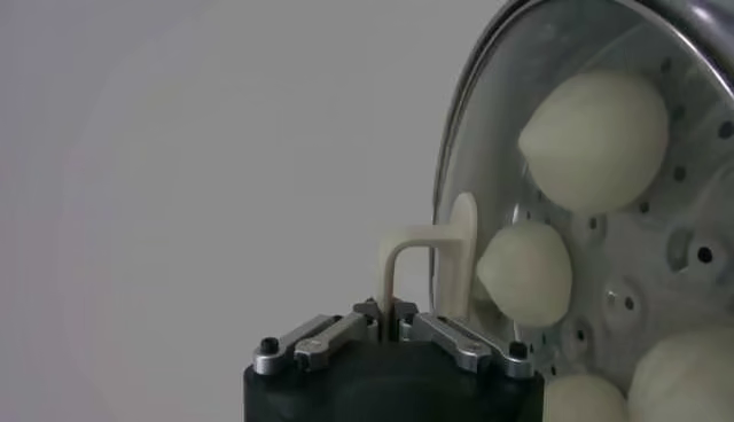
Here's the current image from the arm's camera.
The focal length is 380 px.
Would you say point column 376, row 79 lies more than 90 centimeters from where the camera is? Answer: no
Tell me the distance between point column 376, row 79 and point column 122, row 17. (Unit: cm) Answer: about 28.3 centimeters
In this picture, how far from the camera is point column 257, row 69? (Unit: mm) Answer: about 424 millimeters
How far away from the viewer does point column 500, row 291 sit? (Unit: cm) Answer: about 27.4 centimeters
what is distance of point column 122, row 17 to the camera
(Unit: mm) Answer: about 402 millimeters
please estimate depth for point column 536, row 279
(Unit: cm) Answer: about 26.5 centimeters
